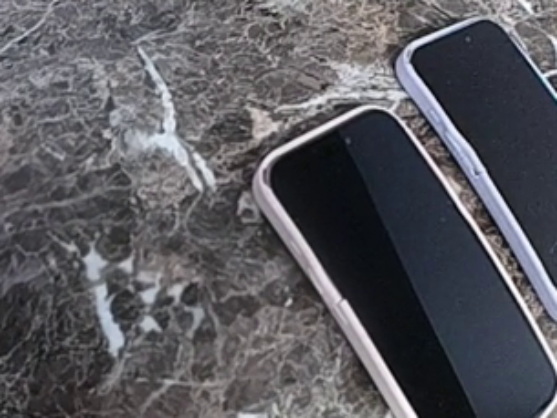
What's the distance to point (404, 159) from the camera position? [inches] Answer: 10.1
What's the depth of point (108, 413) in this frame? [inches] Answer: 7.9
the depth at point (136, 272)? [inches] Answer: 8.7
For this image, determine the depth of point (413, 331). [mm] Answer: 230
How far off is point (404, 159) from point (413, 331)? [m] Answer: 0.071
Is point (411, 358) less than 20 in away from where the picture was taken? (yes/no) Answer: Yes
